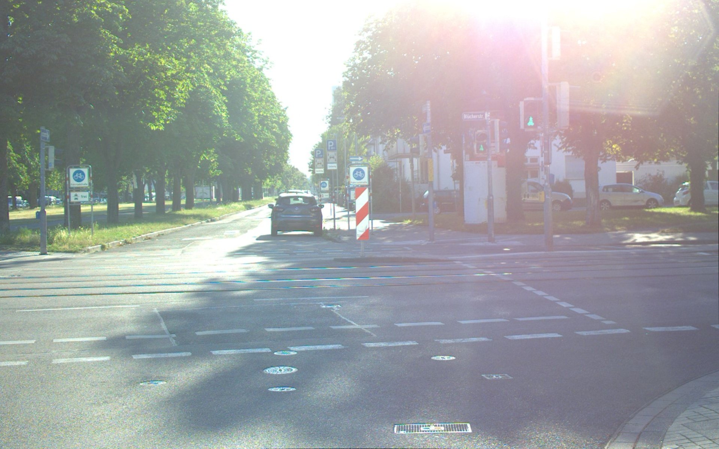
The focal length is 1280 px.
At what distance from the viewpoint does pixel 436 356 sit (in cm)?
1133

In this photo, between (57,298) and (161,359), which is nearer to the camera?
(161,359)

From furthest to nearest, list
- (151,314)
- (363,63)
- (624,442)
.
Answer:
(363,63) > (151,314) > (624,442)

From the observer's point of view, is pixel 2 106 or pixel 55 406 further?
pixel 2 106

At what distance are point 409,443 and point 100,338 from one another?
6050 mm

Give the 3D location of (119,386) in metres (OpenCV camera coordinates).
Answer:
(-1.86, 1.30, 10.04)

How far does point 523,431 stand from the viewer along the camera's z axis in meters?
8.14

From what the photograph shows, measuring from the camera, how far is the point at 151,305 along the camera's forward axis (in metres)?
15.9

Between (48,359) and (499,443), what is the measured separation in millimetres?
5362

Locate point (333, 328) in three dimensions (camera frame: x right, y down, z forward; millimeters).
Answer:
(-250, 1127, 13382)

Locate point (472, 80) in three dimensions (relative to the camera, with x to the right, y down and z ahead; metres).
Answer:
(3.35, -4.04, 37.35)

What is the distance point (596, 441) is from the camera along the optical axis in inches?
312

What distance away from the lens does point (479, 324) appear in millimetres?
13653

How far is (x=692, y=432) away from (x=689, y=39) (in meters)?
28.7

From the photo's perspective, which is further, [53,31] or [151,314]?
[53,31]

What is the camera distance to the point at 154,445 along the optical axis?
786 cm

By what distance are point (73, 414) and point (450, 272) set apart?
12.0 metres

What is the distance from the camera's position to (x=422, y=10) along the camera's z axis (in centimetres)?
4668

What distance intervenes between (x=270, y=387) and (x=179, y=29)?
134ft

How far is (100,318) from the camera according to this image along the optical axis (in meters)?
14.6

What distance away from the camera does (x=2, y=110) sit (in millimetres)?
35876

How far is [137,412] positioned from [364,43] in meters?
48.6

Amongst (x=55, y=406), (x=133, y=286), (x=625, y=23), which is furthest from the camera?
(x=625, y=23)
